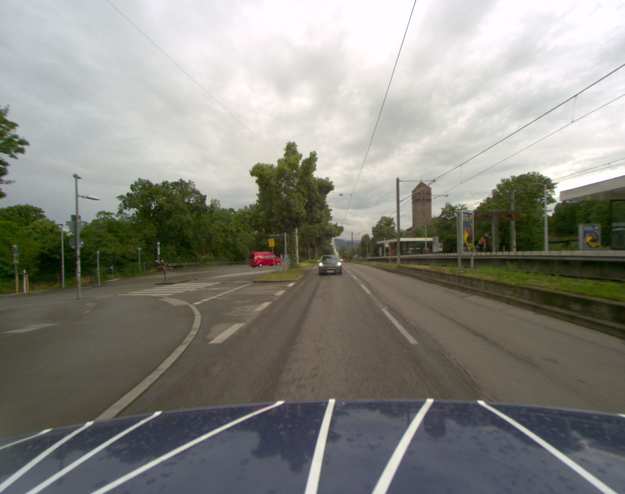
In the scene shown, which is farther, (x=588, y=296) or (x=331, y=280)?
(x=331, y=280)

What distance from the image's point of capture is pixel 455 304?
8254 millimetres

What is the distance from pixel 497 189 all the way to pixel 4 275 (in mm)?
67310

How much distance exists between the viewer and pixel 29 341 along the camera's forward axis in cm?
649

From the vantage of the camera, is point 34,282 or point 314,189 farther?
point 34,282

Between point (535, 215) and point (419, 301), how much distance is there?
50448 millimetres

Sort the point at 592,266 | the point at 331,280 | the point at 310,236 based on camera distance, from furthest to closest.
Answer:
the point at 310,236, the point at 331,280, the point at 592,266

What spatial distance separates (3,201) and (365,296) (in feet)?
43.7

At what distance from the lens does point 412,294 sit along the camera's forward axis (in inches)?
410

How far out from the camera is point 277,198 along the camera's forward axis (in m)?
25.0

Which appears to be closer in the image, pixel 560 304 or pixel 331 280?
pixel 560 304

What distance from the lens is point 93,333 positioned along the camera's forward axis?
22.7 feet

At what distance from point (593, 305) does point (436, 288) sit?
6.60 meters

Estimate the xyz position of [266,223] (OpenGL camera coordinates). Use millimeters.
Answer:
(-3975, 2029, -25874)

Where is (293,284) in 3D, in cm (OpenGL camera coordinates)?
(-102, -206, -1608)

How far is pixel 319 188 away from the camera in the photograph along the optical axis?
26489 mm

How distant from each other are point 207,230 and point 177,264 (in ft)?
33.5

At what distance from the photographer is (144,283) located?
25842 millimetres

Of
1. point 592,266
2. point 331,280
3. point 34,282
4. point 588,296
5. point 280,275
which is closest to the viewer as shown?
point 588,296

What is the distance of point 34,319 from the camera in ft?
30.5

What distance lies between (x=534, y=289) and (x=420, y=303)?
2.95 meters

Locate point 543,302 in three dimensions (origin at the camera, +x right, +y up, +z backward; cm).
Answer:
(541, -129, -638)

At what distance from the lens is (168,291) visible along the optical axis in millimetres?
16766
